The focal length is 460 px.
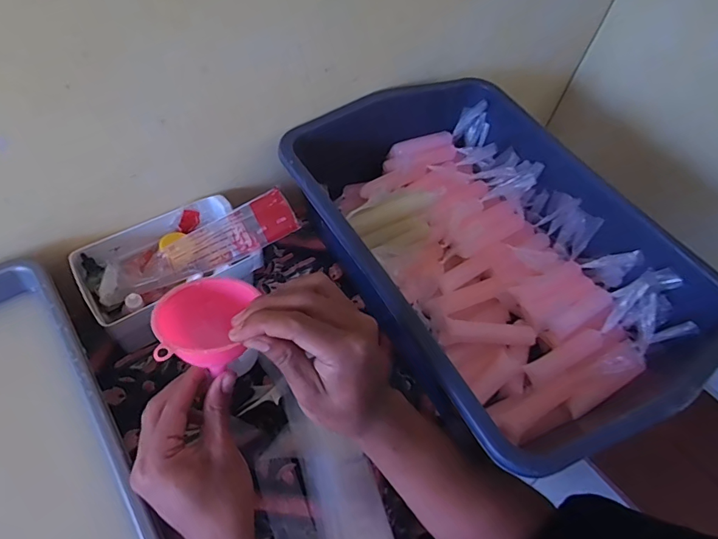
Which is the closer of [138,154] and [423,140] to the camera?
[138,154]

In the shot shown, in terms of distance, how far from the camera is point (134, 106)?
432 mm

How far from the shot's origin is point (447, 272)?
61.3cm

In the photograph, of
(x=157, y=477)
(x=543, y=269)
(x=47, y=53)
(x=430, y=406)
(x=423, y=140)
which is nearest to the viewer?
(x=157, y=477)

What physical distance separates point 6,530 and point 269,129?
506 millimetres

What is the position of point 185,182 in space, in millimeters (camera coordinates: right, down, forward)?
(-203, -102, 526)

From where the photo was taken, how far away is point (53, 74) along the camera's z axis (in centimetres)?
37.6

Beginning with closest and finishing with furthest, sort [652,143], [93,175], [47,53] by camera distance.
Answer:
[47,53], [93,175], [652,143]

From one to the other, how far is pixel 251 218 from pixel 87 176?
0.175 metres

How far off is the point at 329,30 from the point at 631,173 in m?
0.820

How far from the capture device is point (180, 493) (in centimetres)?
31.4

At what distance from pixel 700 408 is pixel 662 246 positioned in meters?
0.680

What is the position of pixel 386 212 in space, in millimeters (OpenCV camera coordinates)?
(34, -71, 577)

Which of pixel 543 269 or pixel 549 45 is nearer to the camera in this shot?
pixel 543 269

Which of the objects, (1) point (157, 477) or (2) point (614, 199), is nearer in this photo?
(1) point (157, 477)

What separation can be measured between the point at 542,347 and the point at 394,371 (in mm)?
195

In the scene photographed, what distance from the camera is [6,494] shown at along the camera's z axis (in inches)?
17.35

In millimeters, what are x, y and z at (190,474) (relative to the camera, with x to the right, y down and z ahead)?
(-119, 144, 317)

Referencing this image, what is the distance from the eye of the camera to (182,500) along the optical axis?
314mm

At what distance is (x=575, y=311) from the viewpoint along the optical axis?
0.579m

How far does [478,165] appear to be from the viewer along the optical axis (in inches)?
27.67

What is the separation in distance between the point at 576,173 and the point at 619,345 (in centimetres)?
22.7

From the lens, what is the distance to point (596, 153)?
1065 millimetres
